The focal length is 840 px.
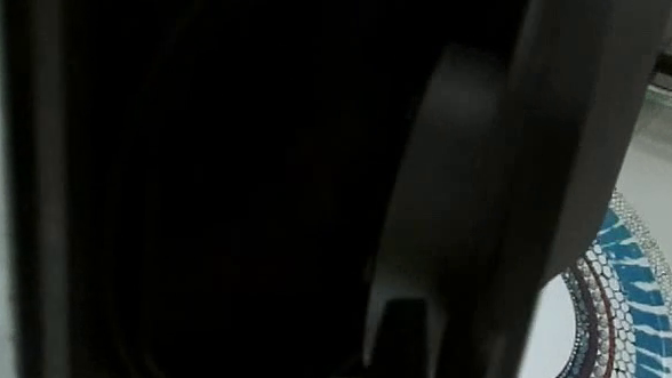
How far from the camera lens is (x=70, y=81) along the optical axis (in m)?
0.14

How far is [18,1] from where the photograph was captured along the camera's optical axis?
5.21 inches

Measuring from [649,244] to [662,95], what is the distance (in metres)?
0.33

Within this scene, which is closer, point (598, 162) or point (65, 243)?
point (65, 243)

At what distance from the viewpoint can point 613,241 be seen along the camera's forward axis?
827 mm

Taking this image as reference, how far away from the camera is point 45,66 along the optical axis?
0.451 feet

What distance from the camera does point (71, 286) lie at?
0.15m

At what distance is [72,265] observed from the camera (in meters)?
0.15

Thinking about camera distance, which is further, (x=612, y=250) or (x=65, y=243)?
(x=612, y=250)

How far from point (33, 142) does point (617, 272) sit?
2.399 feet

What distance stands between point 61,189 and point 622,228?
2.546 feet

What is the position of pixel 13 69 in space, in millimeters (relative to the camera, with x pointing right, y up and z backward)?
(-47, 18, -137)

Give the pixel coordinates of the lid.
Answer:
[630,10]

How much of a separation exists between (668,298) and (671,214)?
19.9 centimetres

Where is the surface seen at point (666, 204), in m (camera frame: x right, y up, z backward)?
(0.399, -0.018, -0.964)

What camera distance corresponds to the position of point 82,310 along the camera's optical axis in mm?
159

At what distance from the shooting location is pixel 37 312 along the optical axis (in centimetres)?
15.5
